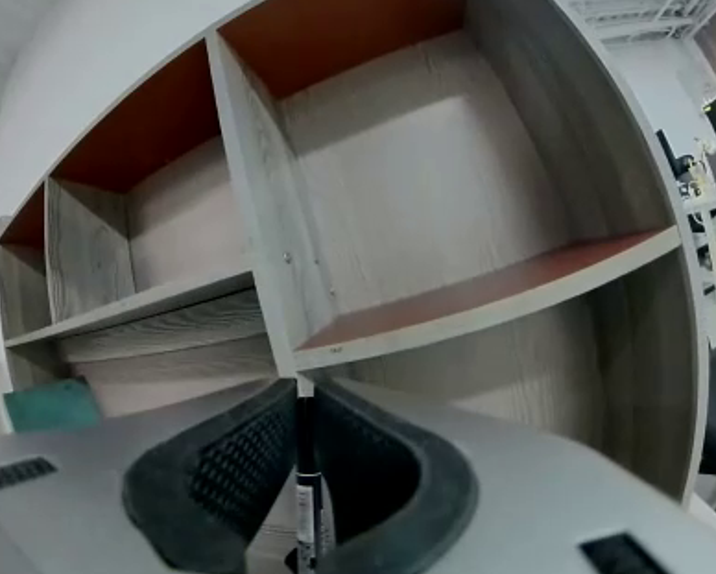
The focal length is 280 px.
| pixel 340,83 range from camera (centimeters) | 27 |
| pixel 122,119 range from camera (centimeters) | 20 |
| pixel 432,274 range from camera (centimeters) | 27 |
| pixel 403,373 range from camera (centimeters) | 28 |
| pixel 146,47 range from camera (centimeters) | 32 |
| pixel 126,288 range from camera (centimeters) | 33 |
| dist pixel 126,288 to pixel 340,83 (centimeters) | 41 |
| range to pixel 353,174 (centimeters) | 28 |
